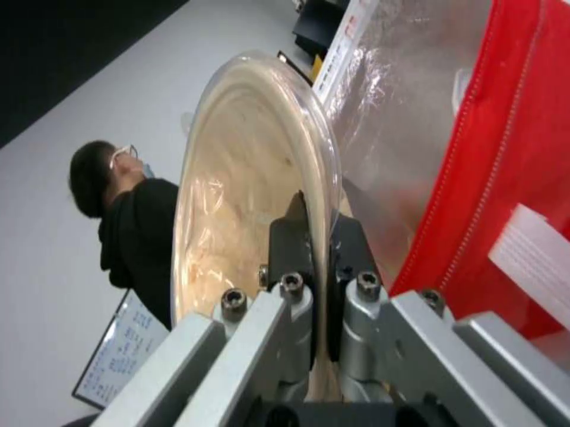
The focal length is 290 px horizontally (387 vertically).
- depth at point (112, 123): 305 centimeters
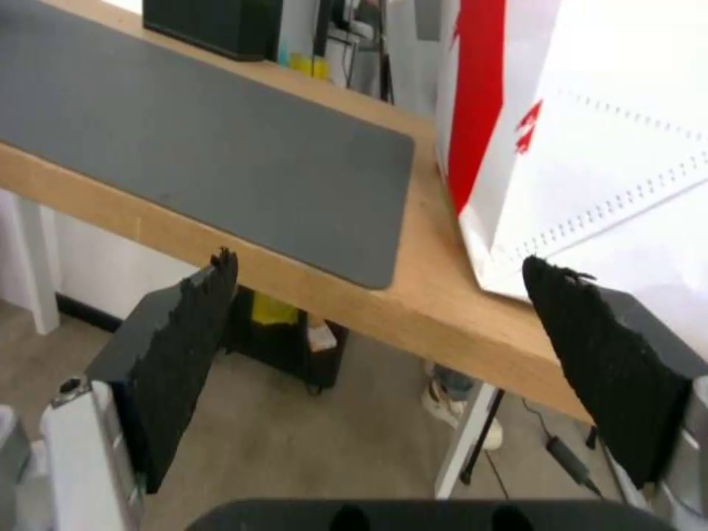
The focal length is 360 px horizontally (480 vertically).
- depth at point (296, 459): 102 centimeters
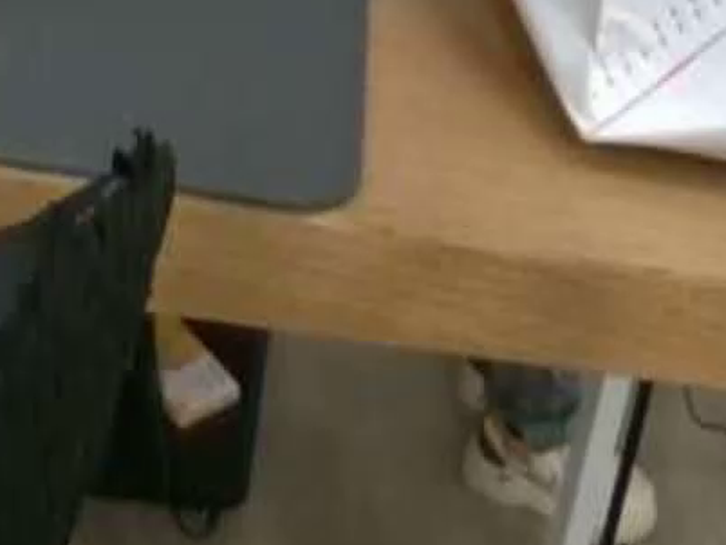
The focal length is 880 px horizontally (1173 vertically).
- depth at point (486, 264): 18 centimeters
